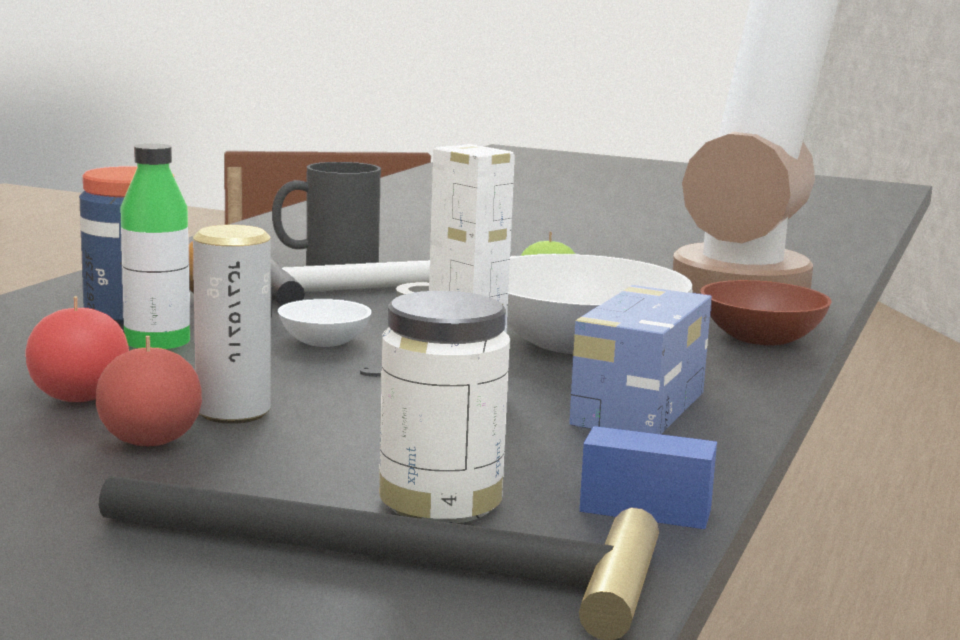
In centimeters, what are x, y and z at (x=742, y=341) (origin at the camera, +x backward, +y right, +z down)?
(-123.1, 23.6, 1.9)

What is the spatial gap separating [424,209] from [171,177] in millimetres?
689

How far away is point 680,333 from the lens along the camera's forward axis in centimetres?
99.1

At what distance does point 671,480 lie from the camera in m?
0.822

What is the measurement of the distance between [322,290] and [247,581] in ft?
2.061

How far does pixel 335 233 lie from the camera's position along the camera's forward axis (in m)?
1.405

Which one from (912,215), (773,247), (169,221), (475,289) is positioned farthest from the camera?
(912,215)

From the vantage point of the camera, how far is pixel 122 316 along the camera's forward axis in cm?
119.7

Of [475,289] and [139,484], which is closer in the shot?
[139,484]

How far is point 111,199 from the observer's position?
1.174m

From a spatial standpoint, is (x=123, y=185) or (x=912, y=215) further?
(x=912, y=215)

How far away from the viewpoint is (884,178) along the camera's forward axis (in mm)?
5259

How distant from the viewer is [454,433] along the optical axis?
796 millimetres

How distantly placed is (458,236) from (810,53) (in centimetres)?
49.6

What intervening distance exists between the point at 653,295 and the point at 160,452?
1.274ft

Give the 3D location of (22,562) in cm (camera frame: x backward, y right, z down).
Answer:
(-74.5, -24.8, 13.2)

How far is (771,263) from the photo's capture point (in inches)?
54.58
